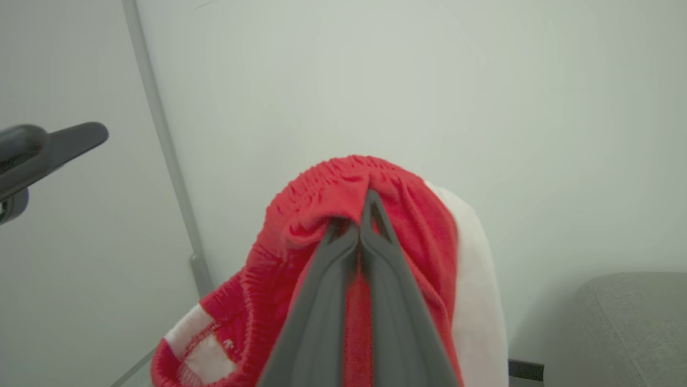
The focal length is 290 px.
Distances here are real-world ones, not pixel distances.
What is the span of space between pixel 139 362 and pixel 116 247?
0.29 m

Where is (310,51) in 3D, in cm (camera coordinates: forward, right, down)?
(54.0, -6.0, -26.5)

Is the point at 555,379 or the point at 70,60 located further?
the point at 70,60

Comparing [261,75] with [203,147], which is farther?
[203,147]

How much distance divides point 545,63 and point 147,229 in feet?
2.86

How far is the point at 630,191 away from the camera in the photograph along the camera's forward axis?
0.43 meters

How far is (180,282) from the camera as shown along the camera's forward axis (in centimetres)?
78.8

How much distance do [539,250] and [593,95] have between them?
10.59 inches

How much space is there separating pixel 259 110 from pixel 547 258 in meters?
0.63

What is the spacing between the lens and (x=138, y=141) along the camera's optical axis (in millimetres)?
677

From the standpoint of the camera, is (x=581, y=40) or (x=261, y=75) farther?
(x=261, y=75)

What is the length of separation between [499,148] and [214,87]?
0.60m

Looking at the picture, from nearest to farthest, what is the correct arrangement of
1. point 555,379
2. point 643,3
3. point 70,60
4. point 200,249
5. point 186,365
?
point 186,365, point 643,3, point 555,379, point 70,60, point 200,249

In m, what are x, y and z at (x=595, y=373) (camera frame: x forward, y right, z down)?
(0.346, 0.311, 0.223)

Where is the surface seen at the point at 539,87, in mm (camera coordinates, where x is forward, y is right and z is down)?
(431, 297, -160)

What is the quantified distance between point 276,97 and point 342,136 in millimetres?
162

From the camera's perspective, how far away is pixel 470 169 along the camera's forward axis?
513mm

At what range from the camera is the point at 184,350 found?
0.13 m

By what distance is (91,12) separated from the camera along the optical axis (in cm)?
57.4

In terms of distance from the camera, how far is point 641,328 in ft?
1.08

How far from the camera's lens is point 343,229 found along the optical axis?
3.60 inches

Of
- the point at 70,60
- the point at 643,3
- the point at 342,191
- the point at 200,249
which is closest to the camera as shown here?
the point at 342,191

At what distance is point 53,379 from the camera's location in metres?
0.53
